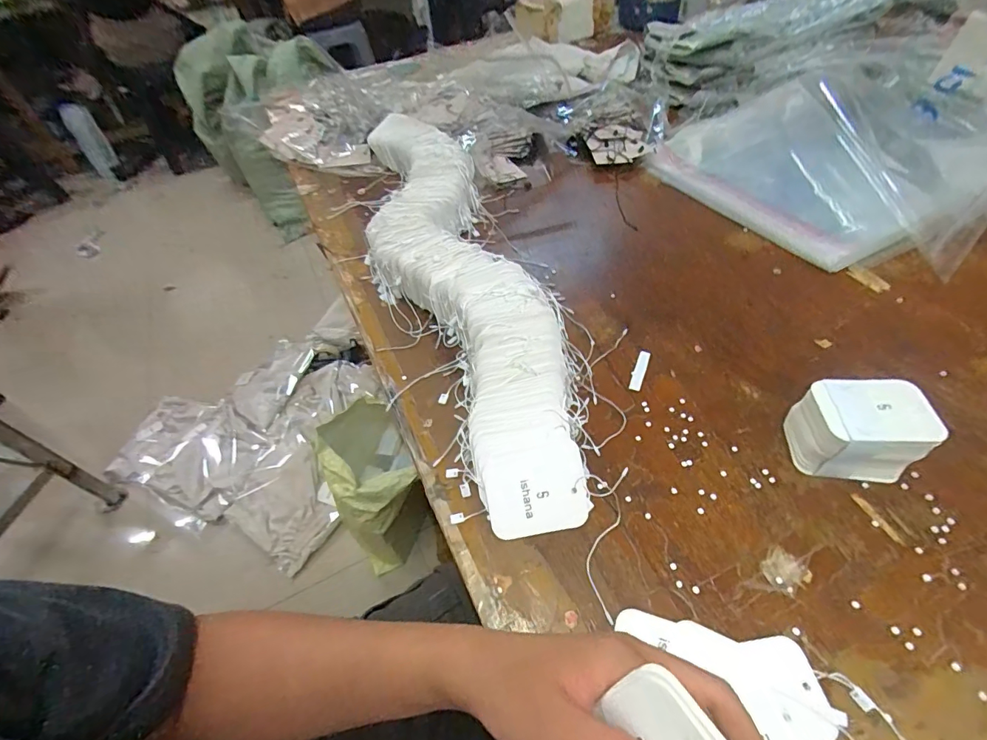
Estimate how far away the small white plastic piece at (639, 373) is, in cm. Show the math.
Edge pixels: (646, 350), (633, 391)
Actual size ≈ 3.9 cm
Size in pixels = √((646 - 633)² + (391 - 350)²) = 43 px
Focal length ≈ 450 px
Depth = focal length × actual size / size in pixels = 450 × 3.9 / 43 = 40.8 cm
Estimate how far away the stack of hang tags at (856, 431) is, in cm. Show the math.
Edge pixels: (784, 431), (948, 431)
Actual size ≈ 11.9 cm
Size in pixels = 948 - 784 = 164 px
Depth = focal length × actual size / size in pixels = 450 × 11.9 / 164 = 32.7 cm
